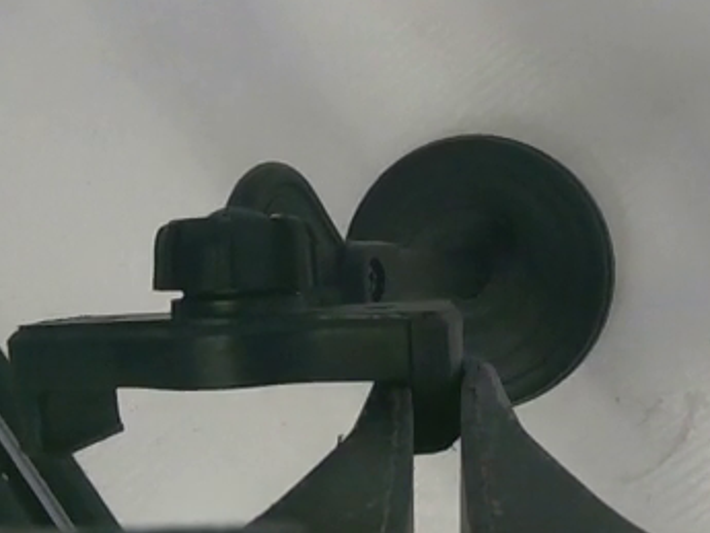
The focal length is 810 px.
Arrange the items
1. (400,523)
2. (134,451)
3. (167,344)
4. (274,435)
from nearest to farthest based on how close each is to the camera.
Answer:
(400,523) → (167,344) → (274,435) → (134,451)

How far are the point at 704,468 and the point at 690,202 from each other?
104 millimetres

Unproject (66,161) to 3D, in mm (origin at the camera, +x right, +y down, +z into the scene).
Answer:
(-136, -50, 401)

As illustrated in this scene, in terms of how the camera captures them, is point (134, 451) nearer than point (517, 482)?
No

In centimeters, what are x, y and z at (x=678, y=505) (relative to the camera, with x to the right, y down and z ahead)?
(12.6, 9.4, 30.0)

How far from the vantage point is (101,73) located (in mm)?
394

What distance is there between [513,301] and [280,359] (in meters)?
0.209

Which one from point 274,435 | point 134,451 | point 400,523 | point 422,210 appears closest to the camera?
point 400,523

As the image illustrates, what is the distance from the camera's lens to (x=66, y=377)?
12.8 centimetres

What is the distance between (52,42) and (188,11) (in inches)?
2.92

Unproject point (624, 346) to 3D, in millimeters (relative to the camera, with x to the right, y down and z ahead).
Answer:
(107, 32, 308)

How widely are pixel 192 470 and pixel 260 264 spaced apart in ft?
0.900

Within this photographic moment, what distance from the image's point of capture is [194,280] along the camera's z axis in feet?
0.408

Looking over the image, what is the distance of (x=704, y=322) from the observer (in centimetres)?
29.7

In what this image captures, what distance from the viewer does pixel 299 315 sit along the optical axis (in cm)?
12.2

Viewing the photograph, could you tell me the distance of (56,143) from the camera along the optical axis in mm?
403

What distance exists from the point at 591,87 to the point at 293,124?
129mm

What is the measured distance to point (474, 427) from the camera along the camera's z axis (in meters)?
0.109

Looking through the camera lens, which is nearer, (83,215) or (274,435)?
(274,435)

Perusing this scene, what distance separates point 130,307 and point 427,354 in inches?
11.31

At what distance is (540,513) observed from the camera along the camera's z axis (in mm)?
79

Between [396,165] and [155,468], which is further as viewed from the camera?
[155,468]

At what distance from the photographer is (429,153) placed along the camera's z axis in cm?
33.0
